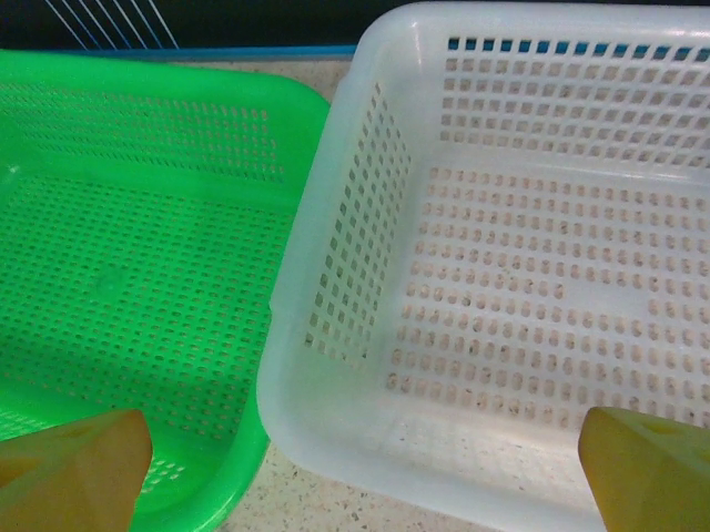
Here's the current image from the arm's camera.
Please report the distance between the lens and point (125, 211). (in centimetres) That's 35.8 centimetres.
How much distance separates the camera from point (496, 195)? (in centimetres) I'd estimate 31.4 centimetres.
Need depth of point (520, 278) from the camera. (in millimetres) Somewhere near 290 millimetres.
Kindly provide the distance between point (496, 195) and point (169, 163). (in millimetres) Close to 256 millimetres.
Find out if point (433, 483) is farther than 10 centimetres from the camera yes
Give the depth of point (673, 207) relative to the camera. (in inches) I'd say 11.4 inches.
